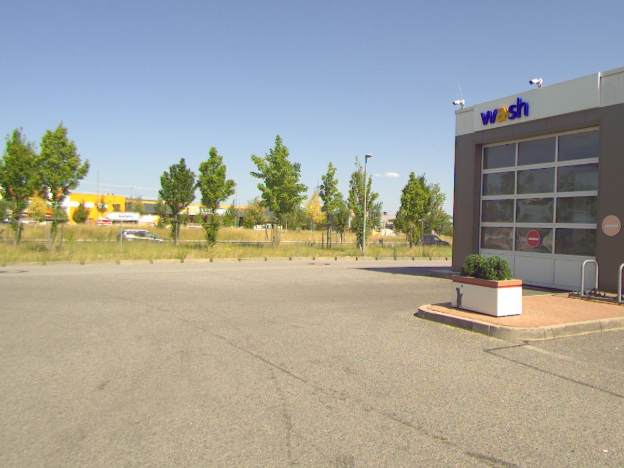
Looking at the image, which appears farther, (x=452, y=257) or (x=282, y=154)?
(x=282, y=154)

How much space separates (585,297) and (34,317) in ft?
28.8

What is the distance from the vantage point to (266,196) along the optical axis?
31.5m

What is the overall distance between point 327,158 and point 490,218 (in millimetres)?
21651

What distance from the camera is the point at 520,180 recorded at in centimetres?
1533

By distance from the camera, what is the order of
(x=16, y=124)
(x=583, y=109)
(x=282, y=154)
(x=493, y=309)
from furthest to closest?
(x=282, y=154), (x=16, y=124), (x=583, y=109), (x=493, y=309)

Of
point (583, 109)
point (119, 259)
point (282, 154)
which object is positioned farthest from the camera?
point (282, 154)

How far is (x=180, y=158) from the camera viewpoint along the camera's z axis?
32346 mm

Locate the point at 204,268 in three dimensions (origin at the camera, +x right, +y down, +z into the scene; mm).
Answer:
(-3135, 967, 15294)

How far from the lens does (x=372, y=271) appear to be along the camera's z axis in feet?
47.3

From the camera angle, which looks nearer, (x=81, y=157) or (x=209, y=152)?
(x=81, y=157)

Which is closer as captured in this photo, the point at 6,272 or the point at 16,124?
the point at 6,272

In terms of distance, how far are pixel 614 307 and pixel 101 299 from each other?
27.9 ft

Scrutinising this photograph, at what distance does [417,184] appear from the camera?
114 feet

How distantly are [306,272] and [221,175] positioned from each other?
46.4ft

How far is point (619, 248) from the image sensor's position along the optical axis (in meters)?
9.77

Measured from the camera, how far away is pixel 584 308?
7469 millimetres

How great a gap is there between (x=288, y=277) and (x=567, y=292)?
6469 millimetres

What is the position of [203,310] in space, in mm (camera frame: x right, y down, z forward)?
(-1722, 1170, 8348)

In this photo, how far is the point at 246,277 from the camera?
1301cm

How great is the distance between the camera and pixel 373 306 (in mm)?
8588

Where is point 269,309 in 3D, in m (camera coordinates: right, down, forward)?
(-0.67, 1.18, 8.40)

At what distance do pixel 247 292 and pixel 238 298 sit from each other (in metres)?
0.84
